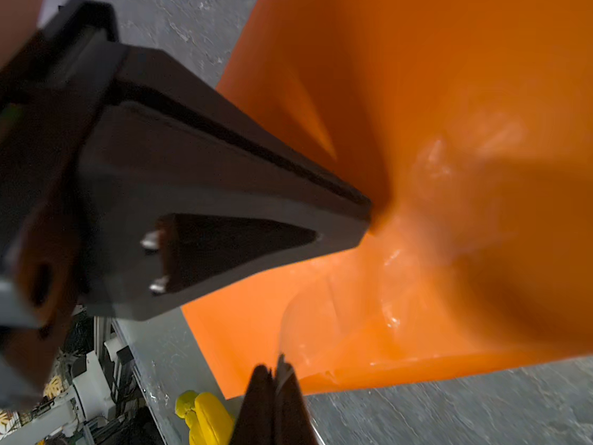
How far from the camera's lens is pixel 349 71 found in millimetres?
107

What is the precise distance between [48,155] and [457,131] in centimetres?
9.4

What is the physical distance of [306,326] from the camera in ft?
0.502

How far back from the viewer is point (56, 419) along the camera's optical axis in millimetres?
884

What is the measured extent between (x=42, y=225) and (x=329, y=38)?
0.091 m

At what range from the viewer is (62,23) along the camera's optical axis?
0.093m

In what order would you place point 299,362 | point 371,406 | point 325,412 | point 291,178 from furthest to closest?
point 325,412 > point 371,406 > point 299,362 > point 291,178

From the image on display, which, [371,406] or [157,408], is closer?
[371,406]

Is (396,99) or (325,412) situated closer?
(396,99)

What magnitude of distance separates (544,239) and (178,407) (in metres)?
0.483

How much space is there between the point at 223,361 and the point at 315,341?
0.071m

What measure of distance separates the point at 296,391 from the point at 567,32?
0.297 feet

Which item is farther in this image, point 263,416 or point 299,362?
point 299,362

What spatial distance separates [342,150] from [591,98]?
0.202 ft

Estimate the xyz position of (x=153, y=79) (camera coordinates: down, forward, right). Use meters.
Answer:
(-0.035, 0.087, -0.038)

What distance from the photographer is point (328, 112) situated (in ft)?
0.382

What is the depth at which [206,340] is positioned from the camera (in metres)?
0.204

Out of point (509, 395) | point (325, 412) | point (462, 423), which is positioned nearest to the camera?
point (509, 395)

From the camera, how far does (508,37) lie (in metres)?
0.079

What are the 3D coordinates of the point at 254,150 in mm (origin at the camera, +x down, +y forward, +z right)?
(-19, 97, -12)

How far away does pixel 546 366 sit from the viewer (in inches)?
6.77

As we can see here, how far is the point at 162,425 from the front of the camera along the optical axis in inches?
28.47

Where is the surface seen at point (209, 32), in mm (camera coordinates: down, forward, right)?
(-141, 264, -69)
